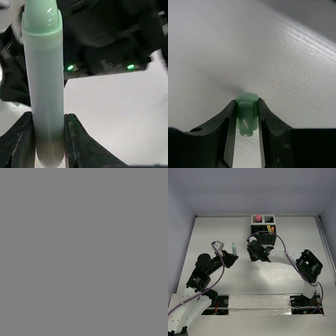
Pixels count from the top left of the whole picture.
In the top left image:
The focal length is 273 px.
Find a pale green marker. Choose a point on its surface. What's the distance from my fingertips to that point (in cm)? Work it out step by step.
Where the fingertips would meet: at (50, 118), depth ≈ 14.9 cm
Pale green marker: at (43, 50), depth ≈ 9.3 cm
Forward = object depth − fingertip depth = 9.3 − 14.9 = -5.6 cm
Right of the fingertips ≈ 0.0 cm
Down from the fingertips ≈ -2.9 cm
Distance = √(forward² + right² + down²) = √((-5.6)² + 0.0² + (-2.9)²) = 6.3 cm
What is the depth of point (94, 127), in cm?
45.2
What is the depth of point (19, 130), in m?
0.113
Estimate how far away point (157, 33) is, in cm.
20.9
